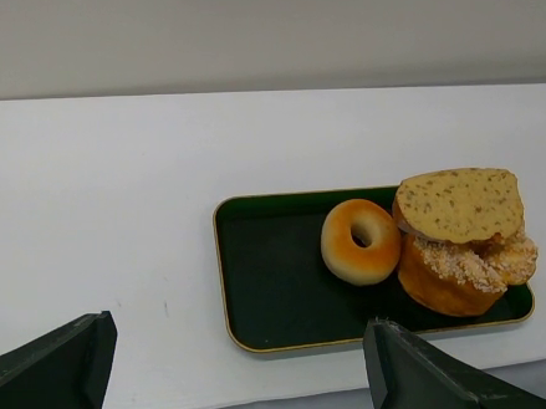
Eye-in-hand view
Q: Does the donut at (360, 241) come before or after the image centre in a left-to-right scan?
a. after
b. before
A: a.
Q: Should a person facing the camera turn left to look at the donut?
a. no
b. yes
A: b.
